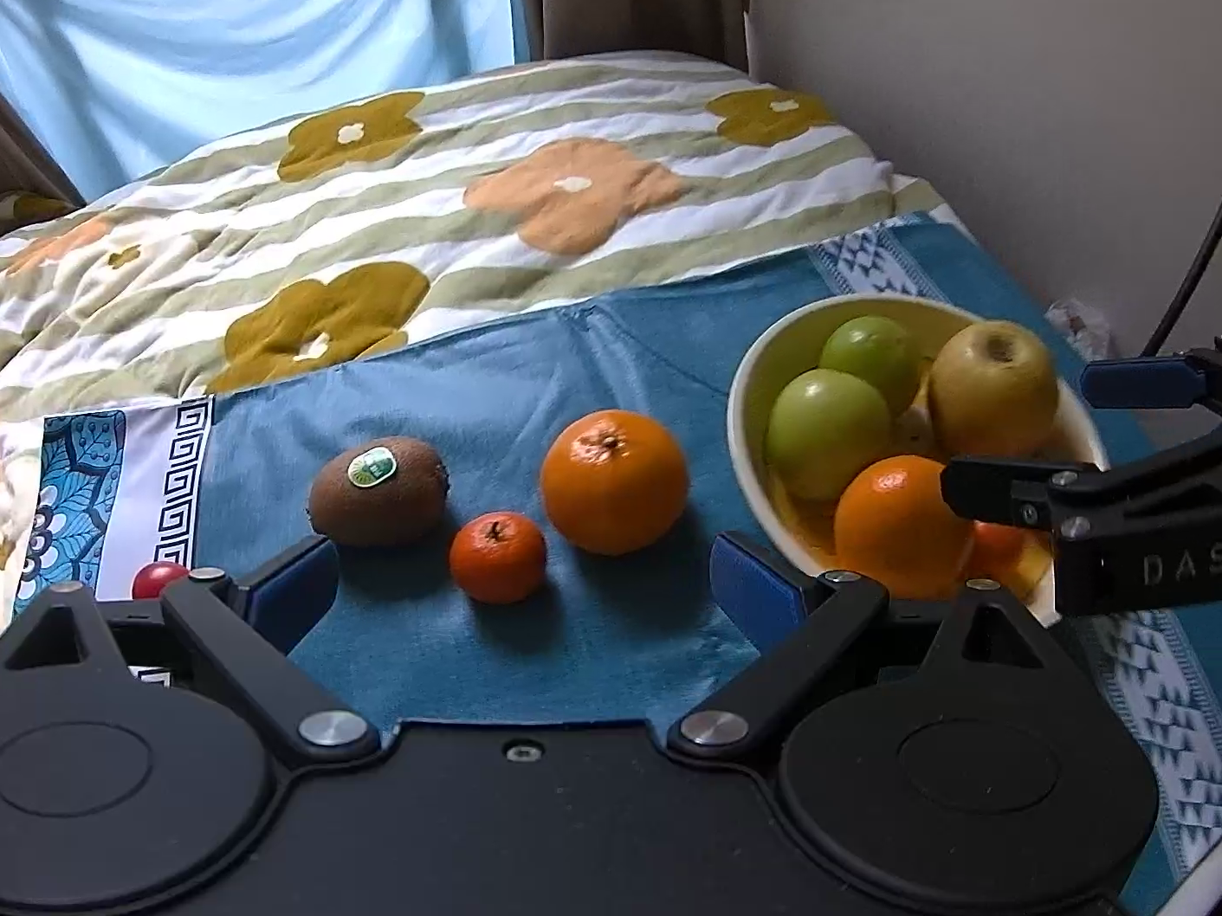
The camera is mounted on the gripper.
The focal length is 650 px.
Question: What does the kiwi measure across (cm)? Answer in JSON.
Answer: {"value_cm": 6.3}

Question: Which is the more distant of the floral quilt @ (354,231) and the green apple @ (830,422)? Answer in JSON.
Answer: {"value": "floral quilt"}

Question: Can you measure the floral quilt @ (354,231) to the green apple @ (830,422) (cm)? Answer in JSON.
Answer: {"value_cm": 73.6}

